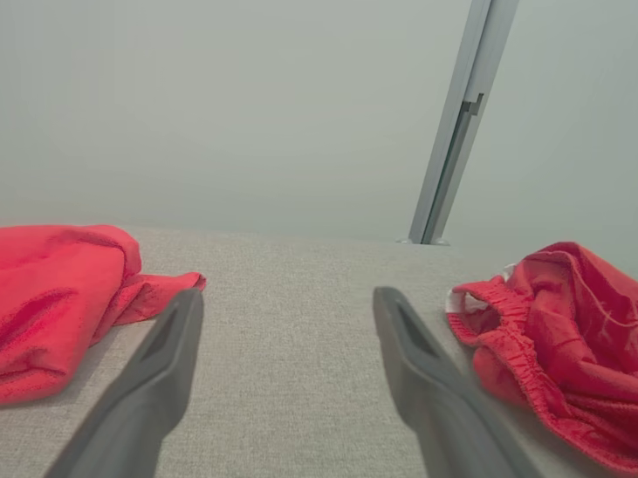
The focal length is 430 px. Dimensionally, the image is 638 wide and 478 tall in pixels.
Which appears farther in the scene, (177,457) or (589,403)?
(589,403)

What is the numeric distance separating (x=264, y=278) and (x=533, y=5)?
611 mm

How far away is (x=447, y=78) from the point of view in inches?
27.05

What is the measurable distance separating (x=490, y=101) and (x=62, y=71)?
65.5 cm

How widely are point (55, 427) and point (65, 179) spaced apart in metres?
0.543

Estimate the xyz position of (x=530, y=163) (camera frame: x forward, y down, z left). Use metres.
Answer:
(0.784, -0.134, -0.373)

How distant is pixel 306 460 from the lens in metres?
0.215

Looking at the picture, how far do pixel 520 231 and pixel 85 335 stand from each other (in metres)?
0.811

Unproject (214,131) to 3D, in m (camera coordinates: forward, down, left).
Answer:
(0.656, -0.166, 0.161)

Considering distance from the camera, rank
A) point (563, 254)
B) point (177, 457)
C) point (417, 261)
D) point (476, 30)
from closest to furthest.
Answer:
1. point (177, 457)
2. point (563, 254)
3. point (417, 261)
4. point (476, 30)

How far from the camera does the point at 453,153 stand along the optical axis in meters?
0.759

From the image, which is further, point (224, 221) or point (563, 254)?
point (224, 221)

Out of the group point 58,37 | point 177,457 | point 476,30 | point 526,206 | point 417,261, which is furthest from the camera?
point 526,206

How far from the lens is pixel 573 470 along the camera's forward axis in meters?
0.232

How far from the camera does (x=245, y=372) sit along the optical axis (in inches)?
10.18

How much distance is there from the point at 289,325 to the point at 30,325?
158 millimetres

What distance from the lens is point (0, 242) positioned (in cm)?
26.8

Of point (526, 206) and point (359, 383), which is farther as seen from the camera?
point (526, 206)

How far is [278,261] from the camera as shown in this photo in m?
0.396

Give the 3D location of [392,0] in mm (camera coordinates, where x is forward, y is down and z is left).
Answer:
(617, -340, -104)

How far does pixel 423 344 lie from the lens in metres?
0.086

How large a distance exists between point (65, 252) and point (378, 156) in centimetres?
54.3

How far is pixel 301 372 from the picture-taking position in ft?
0.870
